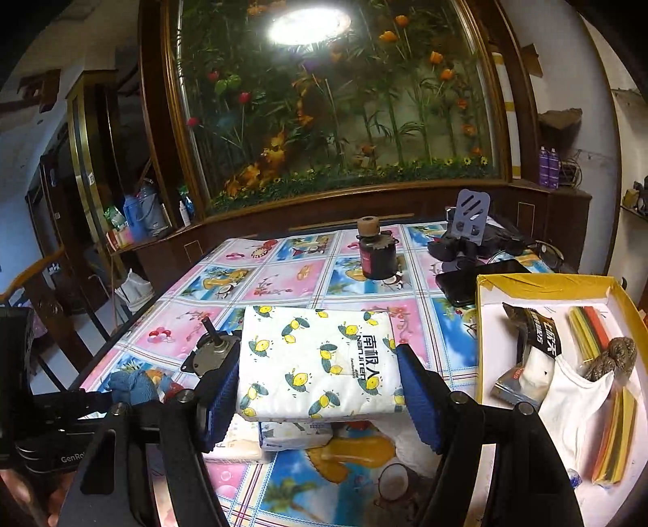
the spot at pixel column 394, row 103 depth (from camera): 100.8 centimetres
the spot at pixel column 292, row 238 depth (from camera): 64.4 centimetres
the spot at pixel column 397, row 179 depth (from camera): 116.5 centimetres
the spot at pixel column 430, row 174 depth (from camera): 112.2 centimetres
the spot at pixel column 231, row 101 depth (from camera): 108.0 centimetres
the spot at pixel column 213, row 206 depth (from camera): 143.2 centimetres
